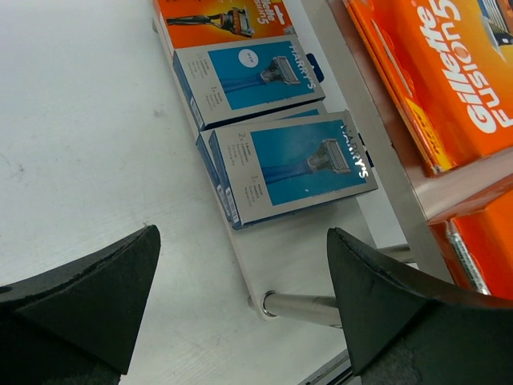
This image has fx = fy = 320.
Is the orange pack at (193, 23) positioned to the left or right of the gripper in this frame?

Left

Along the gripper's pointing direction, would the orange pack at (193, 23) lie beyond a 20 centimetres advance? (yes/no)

Yes

